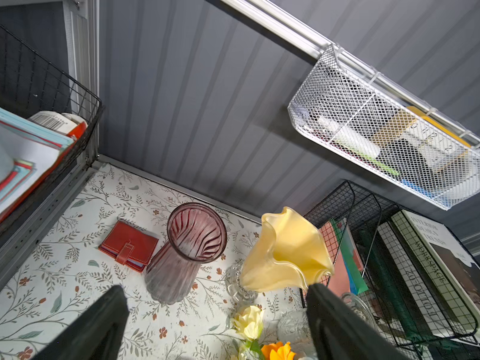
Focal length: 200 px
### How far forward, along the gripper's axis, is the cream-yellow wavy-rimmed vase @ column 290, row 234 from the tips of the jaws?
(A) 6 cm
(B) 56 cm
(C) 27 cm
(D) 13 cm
(C)

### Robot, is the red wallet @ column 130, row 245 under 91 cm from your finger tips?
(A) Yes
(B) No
(A)

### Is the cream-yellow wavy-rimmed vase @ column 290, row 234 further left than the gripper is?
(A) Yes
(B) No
(B)

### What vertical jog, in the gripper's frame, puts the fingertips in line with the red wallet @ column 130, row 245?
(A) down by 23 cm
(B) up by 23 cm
(A)

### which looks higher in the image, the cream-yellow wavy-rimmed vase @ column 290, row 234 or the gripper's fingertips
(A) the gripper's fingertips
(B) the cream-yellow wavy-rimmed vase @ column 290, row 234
(B)

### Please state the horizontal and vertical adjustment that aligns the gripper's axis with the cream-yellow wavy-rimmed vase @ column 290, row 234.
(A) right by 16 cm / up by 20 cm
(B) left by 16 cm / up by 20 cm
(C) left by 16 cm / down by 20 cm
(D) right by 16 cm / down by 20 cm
(D)

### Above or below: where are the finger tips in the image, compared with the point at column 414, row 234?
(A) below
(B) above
(A)

